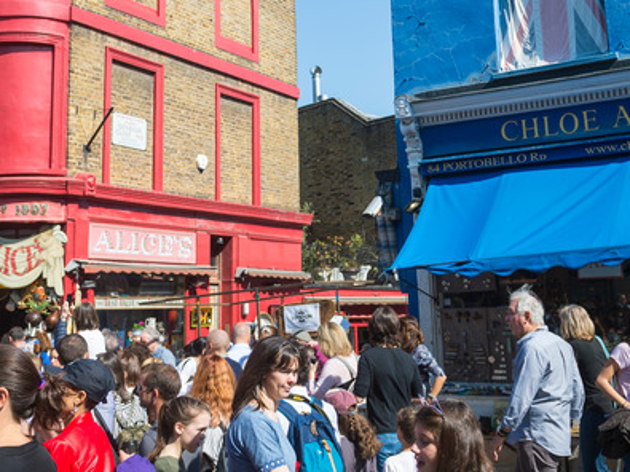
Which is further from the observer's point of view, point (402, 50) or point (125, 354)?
point (402, 50)

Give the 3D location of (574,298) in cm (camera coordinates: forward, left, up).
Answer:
(932, -320, -77)

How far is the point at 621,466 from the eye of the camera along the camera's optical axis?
288 inches

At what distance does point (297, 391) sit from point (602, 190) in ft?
18.7

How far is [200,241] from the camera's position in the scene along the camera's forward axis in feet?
52.9

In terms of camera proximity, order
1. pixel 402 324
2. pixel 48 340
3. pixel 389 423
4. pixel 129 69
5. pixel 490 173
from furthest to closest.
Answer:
1. pixel 129 69
2. pixel 48 340
3. pixel 490 173
4. pixel 402 324
5. pixel 389 423

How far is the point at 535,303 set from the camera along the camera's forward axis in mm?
5776

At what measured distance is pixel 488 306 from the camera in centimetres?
965

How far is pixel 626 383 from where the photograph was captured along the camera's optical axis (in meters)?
6.51

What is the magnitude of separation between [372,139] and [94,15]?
13443 mm

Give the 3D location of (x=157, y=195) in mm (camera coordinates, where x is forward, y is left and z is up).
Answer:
(14912, 3250, 837)

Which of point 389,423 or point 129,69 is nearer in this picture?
point 389,423

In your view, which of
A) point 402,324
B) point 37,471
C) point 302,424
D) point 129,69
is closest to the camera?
point 37,471

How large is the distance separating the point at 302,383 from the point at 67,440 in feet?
10.8

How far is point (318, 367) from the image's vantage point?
8832 mm

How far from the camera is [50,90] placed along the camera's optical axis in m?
13.5

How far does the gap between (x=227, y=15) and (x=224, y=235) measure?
5476mm

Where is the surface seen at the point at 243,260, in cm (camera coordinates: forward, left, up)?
(1721, 170, -58)

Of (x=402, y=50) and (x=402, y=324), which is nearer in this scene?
(x=402, y=324)

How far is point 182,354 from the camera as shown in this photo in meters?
13.0

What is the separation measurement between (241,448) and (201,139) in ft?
45.2

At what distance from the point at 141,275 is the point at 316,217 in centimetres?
1315

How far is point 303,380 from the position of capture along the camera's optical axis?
6.27 meters
